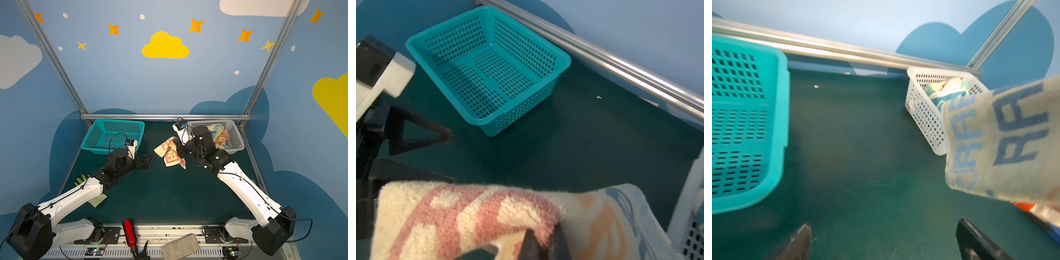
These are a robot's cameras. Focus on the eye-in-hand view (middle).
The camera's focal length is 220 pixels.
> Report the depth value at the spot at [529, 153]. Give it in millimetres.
477 mm
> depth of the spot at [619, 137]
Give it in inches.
19.2 in
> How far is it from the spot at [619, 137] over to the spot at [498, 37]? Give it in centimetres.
43.2 cm
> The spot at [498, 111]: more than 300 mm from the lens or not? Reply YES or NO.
YES
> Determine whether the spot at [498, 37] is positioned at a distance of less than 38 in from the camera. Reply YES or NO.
YES
